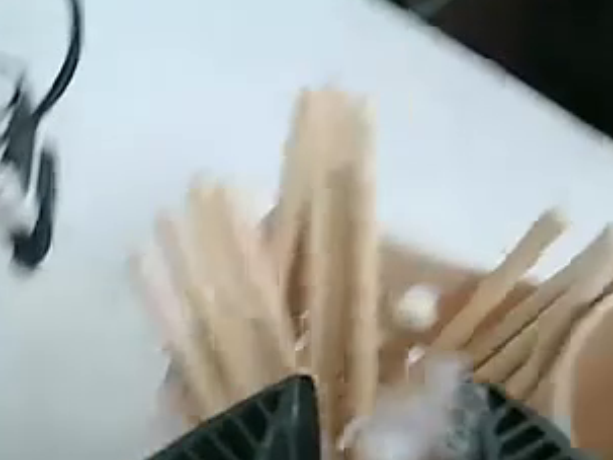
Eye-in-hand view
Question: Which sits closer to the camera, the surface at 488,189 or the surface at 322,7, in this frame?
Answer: surface at 488,189

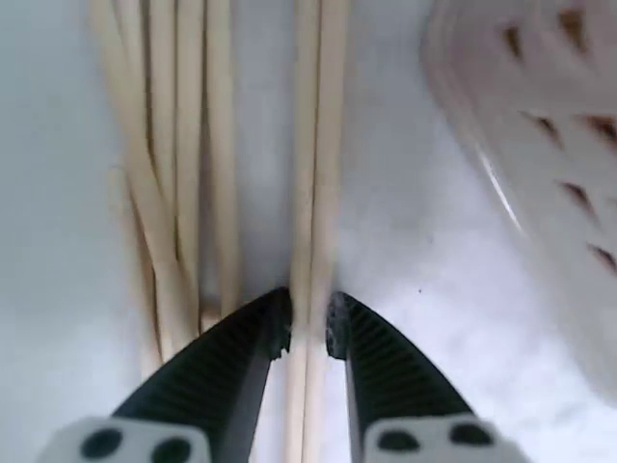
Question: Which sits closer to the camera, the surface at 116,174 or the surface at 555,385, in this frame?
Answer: surface at 116,174

